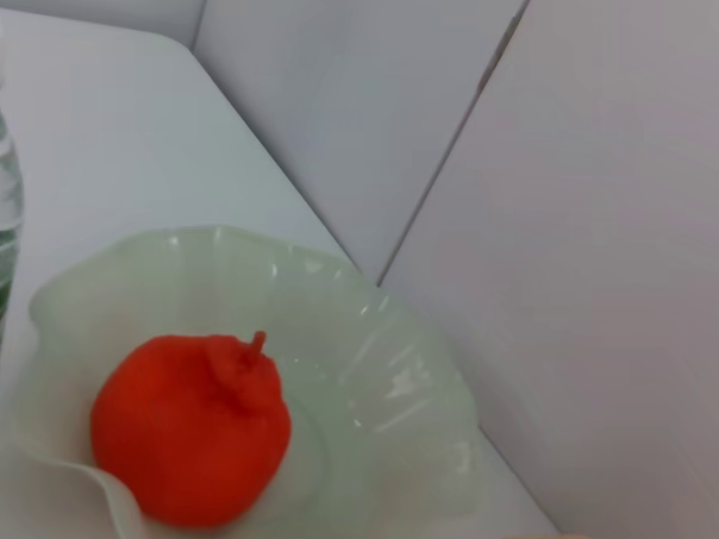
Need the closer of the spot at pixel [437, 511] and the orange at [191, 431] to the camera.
orange at [191, 431]
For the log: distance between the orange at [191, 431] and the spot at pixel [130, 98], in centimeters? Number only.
40.4
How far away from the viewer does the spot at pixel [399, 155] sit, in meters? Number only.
0.511
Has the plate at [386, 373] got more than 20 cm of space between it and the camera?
yep
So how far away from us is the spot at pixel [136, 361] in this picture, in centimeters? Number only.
32.1
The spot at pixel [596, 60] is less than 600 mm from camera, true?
yep
